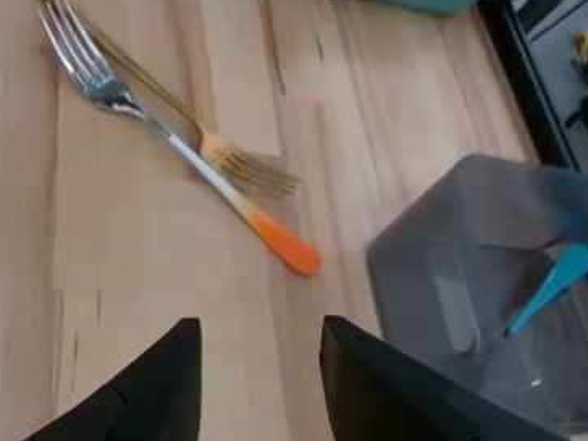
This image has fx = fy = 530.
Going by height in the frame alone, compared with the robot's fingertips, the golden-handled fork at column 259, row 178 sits higher.
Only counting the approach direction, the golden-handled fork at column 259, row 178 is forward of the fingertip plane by 209 millimeters.
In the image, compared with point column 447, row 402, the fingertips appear higher.
